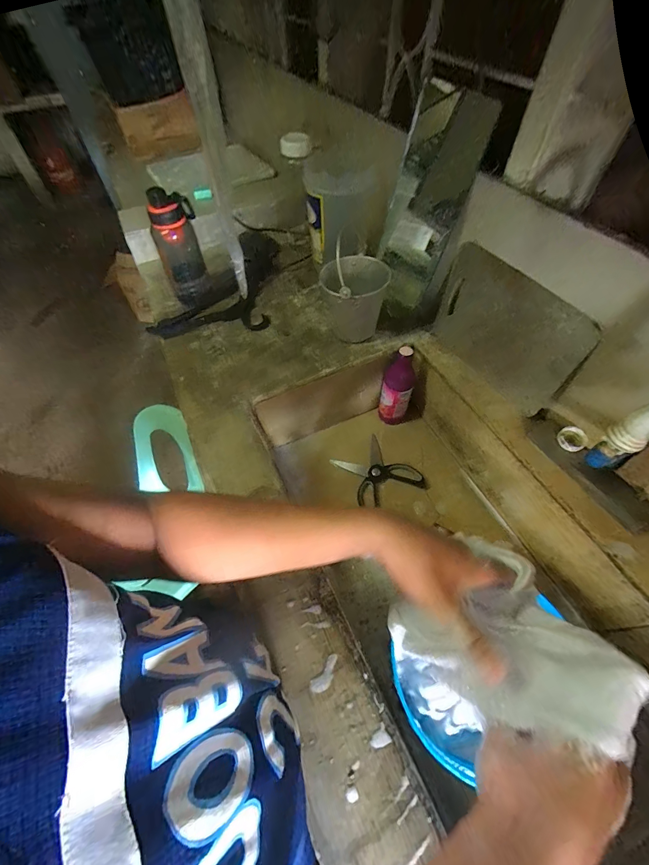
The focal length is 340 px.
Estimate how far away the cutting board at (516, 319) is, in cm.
61.2
